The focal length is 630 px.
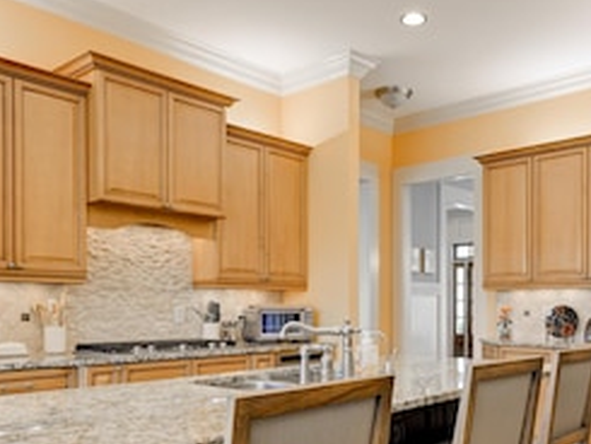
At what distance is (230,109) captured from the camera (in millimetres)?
5048

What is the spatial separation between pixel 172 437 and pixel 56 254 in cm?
265

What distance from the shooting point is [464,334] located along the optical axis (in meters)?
7.82

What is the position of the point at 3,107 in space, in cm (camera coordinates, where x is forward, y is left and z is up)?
(360, 151, 57)

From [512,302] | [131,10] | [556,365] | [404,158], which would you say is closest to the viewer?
[556,365]

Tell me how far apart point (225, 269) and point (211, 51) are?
1597mm

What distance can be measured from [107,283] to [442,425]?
263cm

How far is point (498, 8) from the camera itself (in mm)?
4101

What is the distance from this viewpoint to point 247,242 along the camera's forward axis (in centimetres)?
472

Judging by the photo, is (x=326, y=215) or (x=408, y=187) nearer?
(x=326, y=215)

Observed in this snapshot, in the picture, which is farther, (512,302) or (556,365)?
(512,302)

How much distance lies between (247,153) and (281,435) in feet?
12.6

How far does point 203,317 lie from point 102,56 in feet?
6.07

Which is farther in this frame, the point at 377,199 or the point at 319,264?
the point at 377,199

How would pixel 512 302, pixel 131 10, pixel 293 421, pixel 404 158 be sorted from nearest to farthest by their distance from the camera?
pixel 293 421, pixel 131 10, pixel 512 302, pixel 404 158

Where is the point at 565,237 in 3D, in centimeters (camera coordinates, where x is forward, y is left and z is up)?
(471, -213, -14)

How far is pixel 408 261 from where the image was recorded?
6.09m

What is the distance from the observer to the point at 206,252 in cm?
463

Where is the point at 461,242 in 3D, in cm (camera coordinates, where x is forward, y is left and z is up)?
(810, -224, -30)

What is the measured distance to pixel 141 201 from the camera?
4.05 meters

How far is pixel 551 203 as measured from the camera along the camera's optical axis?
15.8 ft

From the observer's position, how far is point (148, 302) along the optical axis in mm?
4394

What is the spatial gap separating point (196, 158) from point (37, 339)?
4.97 feet
